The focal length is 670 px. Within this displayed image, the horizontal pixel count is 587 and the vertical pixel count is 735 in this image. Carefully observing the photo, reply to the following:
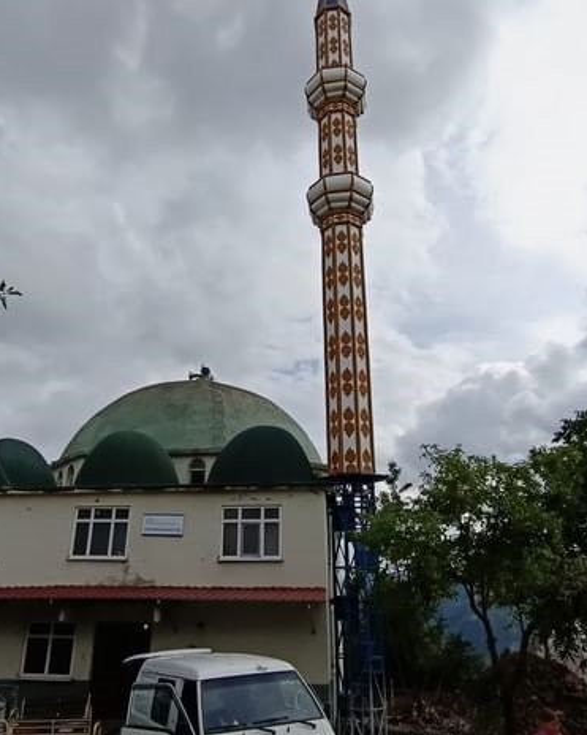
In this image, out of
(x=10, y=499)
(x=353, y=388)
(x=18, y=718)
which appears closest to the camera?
(x=18, y=718)

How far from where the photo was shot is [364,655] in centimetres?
1806

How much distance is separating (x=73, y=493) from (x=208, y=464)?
703 centimetres

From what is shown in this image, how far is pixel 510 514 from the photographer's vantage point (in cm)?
1197

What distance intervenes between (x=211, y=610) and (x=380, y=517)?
18.3ft

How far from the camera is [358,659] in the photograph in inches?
718

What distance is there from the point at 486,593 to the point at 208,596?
20.2 ft

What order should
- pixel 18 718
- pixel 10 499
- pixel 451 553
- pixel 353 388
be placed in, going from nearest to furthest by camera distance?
pixel 451 553 < pixel 18 718 < pixel 10 499 < pixel 353 388

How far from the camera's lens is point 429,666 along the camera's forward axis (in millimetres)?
23985

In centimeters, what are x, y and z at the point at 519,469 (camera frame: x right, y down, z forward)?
(419, 189, 1264)

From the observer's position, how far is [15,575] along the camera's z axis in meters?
16.4

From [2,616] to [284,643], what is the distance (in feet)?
22.4

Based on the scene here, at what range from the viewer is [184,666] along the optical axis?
27.1 ft

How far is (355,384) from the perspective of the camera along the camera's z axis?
73.2ft

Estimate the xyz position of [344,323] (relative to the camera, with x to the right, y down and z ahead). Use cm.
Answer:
(172, -149, 2309)

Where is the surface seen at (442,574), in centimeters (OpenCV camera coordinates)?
(263, 365, 1204)

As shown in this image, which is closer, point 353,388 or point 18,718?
point 18,718

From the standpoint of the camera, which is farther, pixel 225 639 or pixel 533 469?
pixel 225 639

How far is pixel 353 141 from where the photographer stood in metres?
26.3

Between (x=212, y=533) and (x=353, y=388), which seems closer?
(x=212, y=533)

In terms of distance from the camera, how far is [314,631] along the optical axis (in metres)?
15.6

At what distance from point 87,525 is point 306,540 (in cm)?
556

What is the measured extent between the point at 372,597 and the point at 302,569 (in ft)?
7.28
